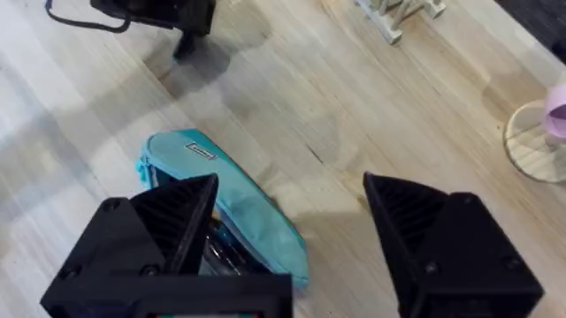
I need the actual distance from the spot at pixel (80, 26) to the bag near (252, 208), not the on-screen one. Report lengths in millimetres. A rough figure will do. around 357 mm
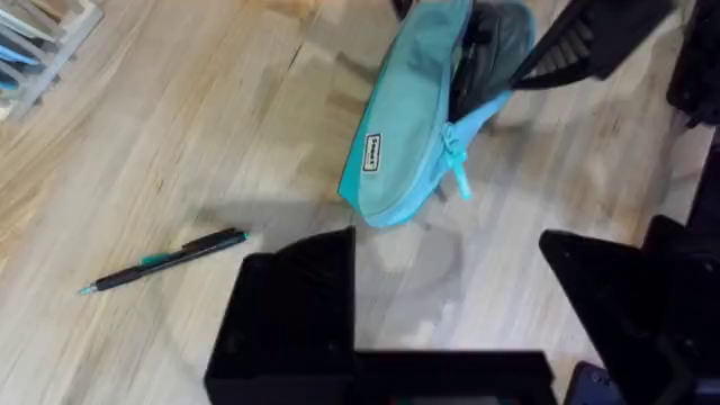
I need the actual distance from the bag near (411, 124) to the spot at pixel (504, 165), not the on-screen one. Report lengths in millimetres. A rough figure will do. around 141 mm
